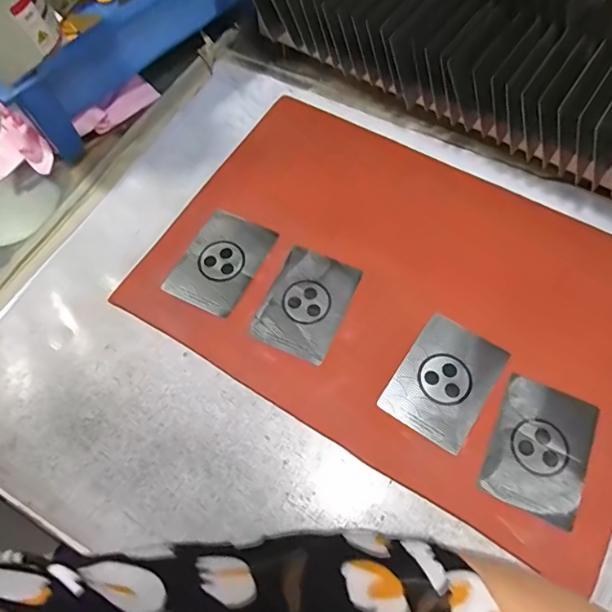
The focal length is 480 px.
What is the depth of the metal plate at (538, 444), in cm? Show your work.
Edges: (560, 392), (522, 510)
Actual size ≈ 8.3 cm
Apparent size = √((560 - 522)² + (510 - 392)²) = 124 px
Depth = focal length · actual size / apparent size = 480 · 8.3 / 124 = 32.1 cm
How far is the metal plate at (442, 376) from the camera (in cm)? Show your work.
Edges: (473, 332), (414, 431)
Actual size ≈ 8.2 cm
Apparent size = √((473 - 414)² + (431 - 332)²) = 115 px
Depth = focal length · actual size / apparent size = 480 · 8.2 / 115 = 34.2 cm
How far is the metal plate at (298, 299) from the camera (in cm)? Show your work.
Edges: (327, 257), (282, 351)
Actual size ≈ 8.2 cm
Apparent size = √((327 - 282)² + (351 - 257)²) = 104 px
Depth = focal length · actual size / apparent size = 480 · 8.2 / 104 = 37.8 cm
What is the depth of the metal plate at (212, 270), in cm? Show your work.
Edges: (246, 220), (191, 305)
Actual size ≈ 8.2 cm
Apparent size = √((246 - 191)² + (305 - 220)²) = 101 px
Depth = focal length · actual size / apparent size = 480 · 8.2 / 101 = 39.0 cm
